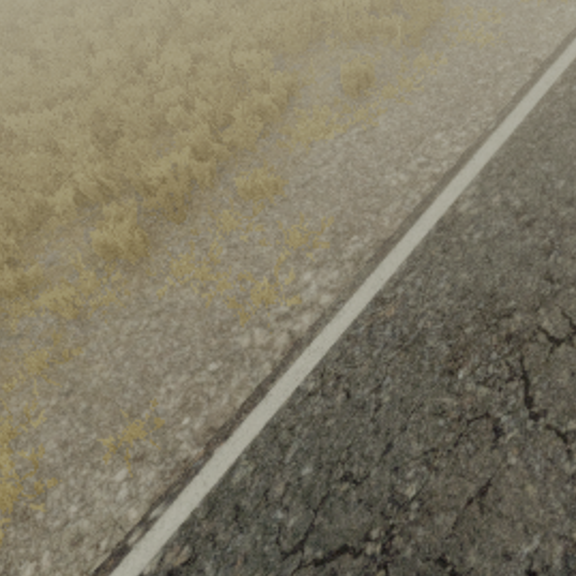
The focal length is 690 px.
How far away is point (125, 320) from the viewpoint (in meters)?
6.46

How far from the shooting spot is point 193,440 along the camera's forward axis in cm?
546

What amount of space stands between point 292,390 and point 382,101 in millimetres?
3915

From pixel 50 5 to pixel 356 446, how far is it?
9.90m

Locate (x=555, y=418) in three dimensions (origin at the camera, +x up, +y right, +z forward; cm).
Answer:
(-79, 172, 468)

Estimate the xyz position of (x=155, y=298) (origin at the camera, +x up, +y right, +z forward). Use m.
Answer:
(-0.05, -1.25, 6.55)

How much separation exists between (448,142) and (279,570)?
4.38 meters

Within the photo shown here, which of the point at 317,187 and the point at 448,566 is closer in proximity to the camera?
the point at 448,566

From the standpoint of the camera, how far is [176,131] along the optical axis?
8.50 metres

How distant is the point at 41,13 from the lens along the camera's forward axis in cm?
1146

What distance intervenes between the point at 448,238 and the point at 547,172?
1.16 m

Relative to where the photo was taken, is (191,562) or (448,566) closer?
(448,566)

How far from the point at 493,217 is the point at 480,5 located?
13.8 ft

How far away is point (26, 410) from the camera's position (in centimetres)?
593

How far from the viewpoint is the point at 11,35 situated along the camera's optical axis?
37.3 feet

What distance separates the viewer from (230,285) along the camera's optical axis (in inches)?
250

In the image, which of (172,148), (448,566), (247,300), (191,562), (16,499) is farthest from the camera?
(172,148)

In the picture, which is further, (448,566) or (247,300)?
(247,300)

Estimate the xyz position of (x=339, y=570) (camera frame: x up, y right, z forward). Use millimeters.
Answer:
(-1607, 301, 4450)

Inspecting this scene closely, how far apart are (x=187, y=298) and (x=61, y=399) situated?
4.44 feet

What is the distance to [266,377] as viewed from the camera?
5.63 meters

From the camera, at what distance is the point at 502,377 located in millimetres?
4963

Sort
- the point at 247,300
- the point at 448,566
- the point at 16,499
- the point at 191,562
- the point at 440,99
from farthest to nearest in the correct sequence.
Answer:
the point at 440,99, the point at 247,300, the point at 16,499, the point at 191,562, the point at 448,566
